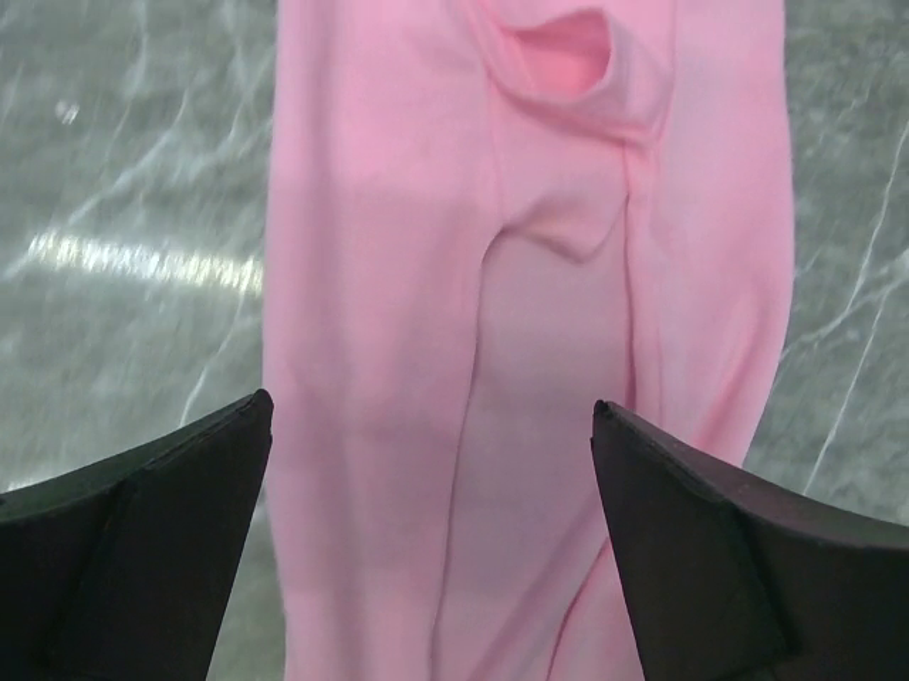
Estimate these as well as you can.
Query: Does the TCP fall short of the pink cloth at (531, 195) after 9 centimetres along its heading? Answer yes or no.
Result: Yes.
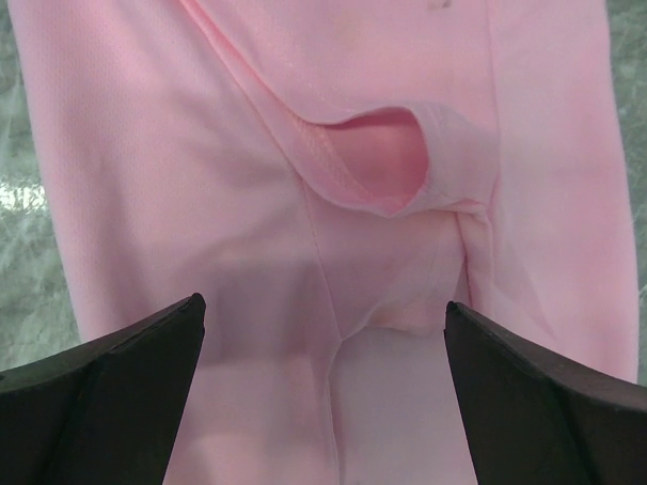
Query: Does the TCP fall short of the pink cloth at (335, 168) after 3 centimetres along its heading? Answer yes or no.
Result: Yes.
